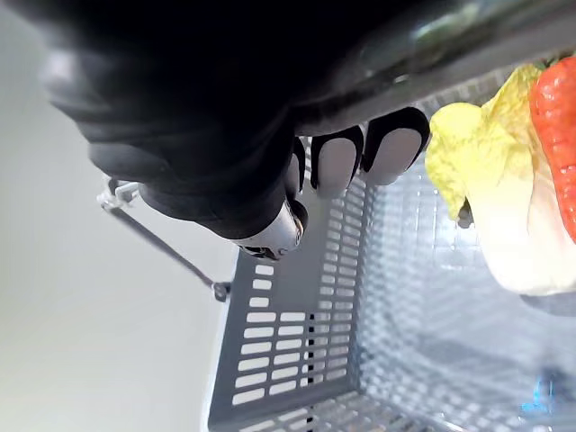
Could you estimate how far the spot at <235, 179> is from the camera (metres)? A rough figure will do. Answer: Approx. 0.07 metres
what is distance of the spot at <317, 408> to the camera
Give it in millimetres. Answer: Approx. 266 millimetres
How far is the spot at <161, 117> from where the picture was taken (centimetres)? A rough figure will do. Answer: Approx. 5 centimetres
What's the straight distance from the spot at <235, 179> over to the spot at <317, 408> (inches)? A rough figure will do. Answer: Approx. 11 inches
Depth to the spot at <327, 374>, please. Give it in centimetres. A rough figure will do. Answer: Approx. 29 centimetres
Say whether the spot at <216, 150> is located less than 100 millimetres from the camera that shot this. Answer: Yes
